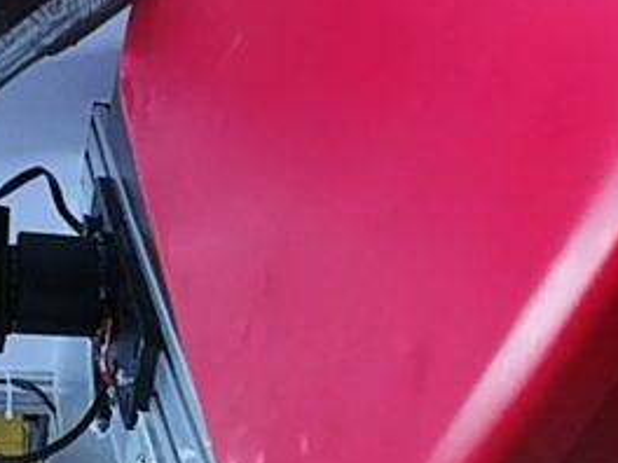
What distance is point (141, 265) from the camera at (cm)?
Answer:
45.0 centimetres
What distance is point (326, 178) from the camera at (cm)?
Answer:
9.8 centimetres
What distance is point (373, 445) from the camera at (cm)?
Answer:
8.1 centimetres
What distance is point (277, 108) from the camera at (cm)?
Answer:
11.5 centimetres
